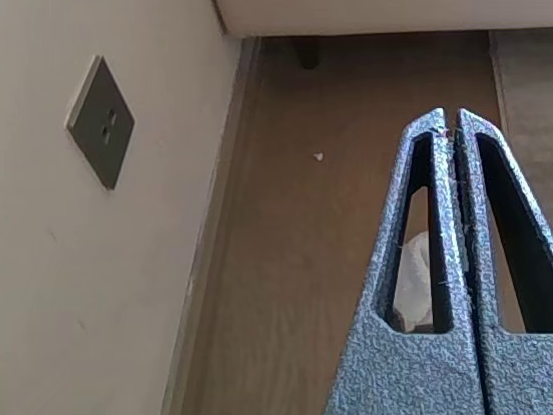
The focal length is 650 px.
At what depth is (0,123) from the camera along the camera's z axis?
0.459 meters

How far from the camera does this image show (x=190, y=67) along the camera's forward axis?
32.77 inches

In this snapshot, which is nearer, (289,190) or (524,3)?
(524,3)

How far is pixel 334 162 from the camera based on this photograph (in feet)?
3.237

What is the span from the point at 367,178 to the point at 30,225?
1.826 ft

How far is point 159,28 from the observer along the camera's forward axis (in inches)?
28.68

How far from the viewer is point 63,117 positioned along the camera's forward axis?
53.6cm

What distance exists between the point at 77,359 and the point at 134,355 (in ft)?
0.371

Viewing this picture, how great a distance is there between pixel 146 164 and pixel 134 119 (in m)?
0.051

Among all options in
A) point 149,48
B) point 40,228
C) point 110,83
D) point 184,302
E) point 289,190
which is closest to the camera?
point 40,228

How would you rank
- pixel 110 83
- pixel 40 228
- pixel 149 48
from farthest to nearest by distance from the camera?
pixel 149 48
pixel 110 83
pixel 40 228

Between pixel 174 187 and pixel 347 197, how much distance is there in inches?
10.84

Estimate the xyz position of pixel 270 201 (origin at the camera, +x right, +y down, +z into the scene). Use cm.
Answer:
(-0.5, -0.8, 96.5)

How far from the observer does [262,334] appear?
2.777 feet

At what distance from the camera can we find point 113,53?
2.027 ft

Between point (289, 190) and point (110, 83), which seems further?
point (289, 190)

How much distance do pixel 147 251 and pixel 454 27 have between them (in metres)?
0.527

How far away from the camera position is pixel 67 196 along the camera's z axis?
1.772 ft

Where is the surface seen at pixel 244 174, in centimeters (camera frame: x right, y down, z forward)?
(-4.4, -4.9, 100.4)

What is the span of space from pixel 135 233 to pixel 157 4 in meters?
0.249

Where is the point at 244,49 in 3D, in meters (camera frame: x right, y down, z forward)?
(-0.049, -0.254, 1.066)

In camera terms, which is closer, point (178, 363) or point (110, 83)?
point (110, 83)

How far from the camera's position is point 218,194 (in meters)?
0.918
